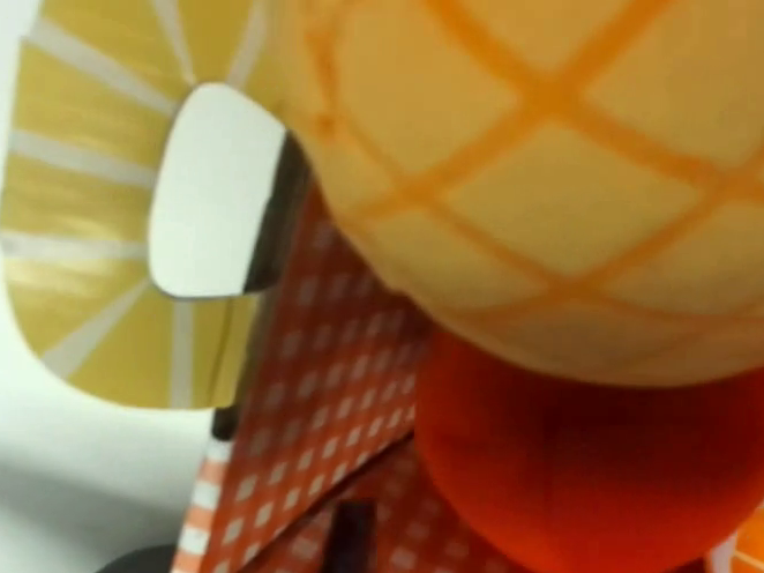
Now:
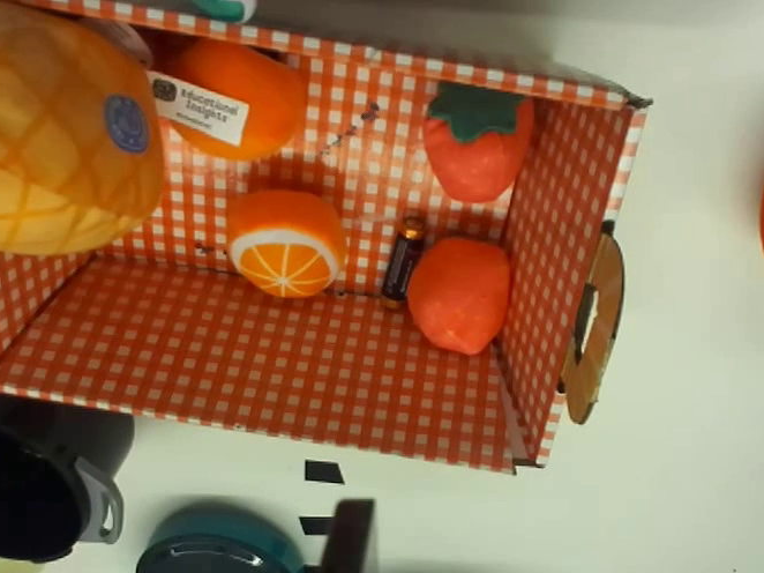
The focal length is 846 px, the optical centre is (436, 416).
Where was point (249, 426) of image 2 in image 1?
out of view
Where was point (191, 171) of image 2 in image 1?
hidden
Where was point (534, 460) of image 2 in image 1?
out of view
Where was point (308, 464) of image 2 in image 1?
out of view
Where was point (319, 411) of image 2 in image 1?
out of view
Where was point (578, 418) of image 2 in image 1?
out of view
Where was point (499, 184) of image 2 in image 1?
out of view
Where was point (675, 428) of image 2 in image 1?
out of view
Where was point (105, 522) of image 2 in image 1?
out of view
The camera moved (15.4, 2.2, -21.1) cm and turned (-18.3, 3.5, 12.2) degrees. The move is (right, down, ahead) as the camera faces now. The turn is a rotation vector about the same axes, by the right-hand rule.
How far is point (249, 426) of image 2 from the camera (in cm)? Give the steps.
Match in image 1: out of view, so can't triangulate
Depth ≈ 39.2 cm
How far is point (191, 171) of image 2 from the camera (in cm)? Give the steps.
Match in image 1: hidden, so can't triangulate
Depth ≈ 41.3 cm
